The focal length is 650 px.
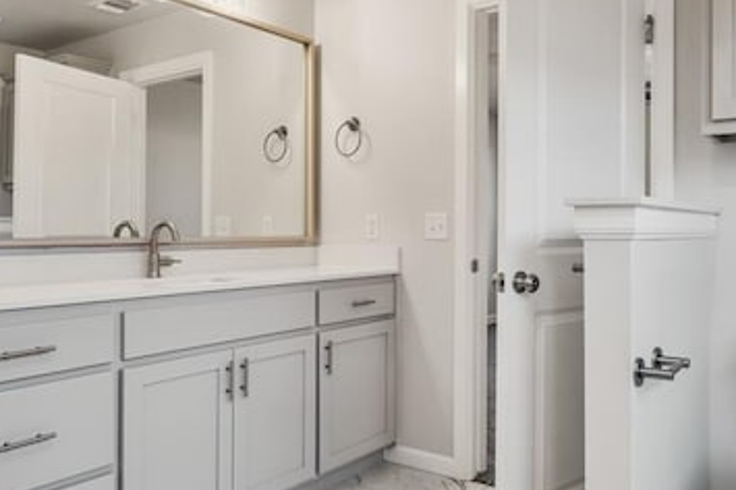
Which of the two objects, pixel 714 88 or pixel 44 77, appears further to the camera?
pixel 44 77

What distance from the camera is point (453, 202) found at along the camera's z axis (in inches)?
110

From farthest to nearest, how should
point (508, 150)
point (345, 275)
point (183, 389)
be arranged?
point (345, 275), point (183, 389), point (508, 150)

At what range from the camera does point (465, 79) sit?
272 cm

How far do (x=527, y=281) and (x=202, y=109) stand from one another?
166 cm

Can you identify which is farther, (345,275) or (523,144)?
(345,275)

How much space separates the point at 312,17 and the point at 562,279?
2030 millimetres

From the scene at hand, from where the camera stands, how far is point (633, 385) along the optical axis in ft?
4.75

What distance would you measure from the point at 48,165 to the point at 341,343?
1227mm

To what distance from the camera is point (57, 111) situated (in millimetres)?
2384

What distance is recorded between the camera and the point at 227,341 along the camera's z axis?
2.31m

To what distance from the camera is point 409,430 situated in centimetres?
298

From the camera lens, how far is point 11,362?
1794 millimetres

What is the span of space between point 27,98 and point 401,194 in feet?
4.73

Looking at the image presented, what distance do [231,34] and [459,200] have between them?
1.21 meters

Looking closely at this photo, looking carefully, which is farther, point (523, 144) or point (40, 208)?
point (40, 208)

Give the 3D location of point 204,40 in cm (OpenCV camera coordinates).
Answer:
(-66, -84, 278)

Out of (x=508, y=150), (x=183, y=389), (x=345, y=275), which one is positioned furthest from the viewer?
(x=345, y=275)

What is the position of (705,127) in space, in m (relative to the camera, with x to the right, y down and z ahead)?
(1.04, -0.36, 1.88)

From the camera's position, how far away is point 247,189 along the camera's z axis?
2.98 metres

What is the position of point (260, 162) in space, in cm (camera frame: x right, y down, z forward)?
(-47, -37, 301)

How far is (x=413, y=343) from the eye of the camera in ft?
9.72

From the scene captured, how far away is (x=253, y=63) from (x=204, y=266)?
3.02ft
